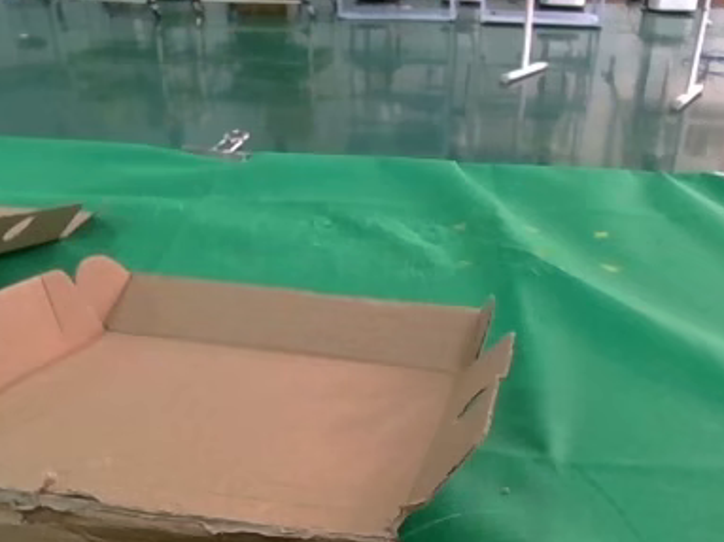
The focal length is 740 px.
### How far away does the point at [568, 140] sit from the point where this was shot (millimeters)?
2817 mm

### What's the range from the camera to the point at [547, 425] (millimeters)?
377 mm

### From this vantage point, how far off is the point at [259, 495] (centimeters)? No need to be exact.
29 cm

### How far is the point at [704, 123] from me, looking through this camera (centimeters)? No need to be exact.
293 cm

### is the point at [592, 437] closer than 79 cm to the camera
yep

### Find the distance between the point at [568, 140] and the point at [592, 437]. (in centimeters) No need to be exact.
260 cm

